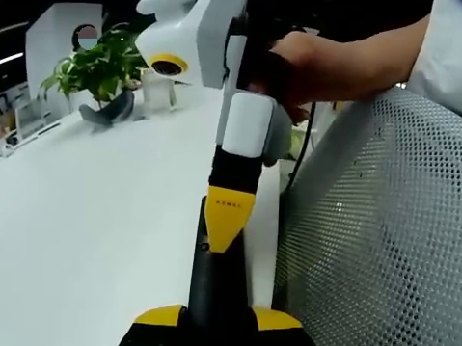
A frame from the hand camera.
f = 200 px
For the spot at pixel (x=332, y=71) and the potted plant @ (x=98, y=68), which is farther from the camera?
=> the potted plant @ (x=98, y=68)
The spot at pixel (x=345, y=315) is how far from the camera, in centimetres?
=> 8.3 cm
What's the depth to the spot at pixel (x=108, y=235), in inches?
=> 6.6 in
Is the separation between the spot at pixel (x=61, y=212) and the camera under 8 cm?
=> nope
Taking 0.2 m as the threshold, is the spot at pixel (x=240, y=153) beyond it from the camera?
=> nope
